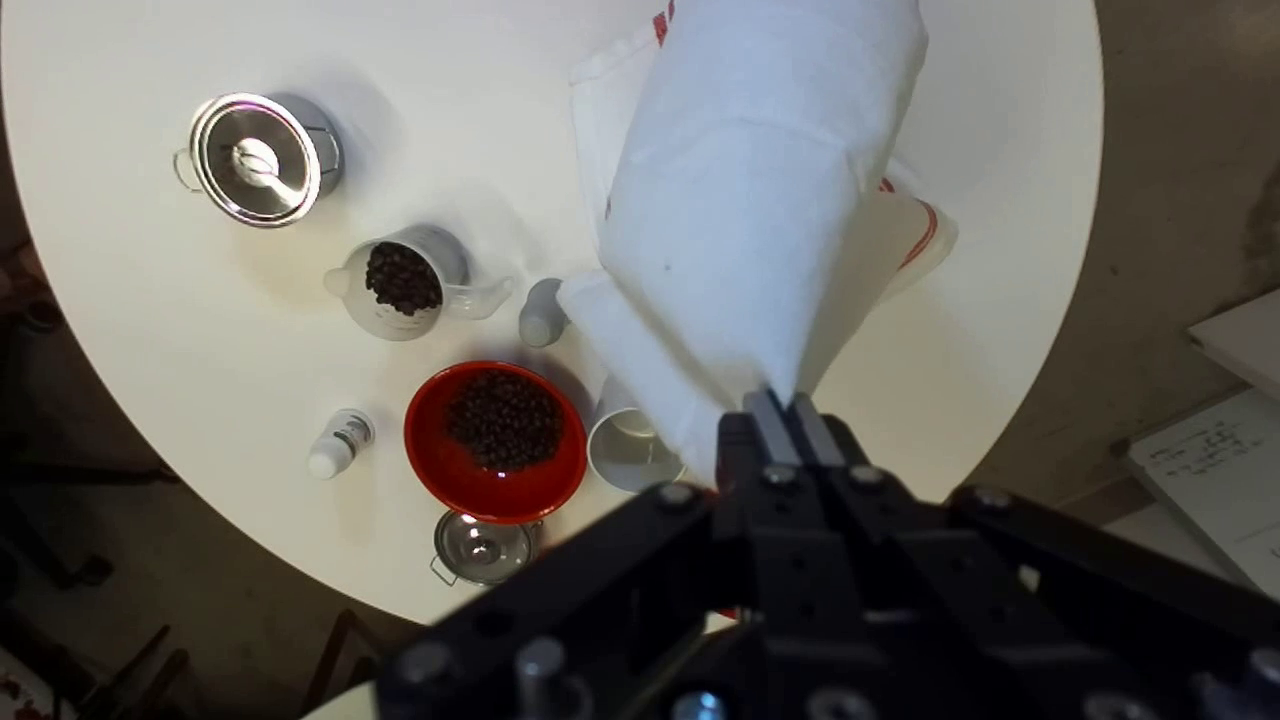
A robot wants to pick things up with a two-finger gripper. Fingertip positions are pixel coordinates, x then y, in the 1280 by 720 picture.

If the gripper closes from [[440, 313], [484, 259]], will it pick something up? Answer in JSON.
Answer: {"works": true}

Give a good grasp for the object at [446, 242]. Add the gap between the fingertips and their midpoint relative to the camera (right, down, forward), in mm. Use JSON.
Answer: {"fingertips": [[455, 327], [490, 261]], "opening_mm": 66, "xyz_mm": [-138, -54, 594]}

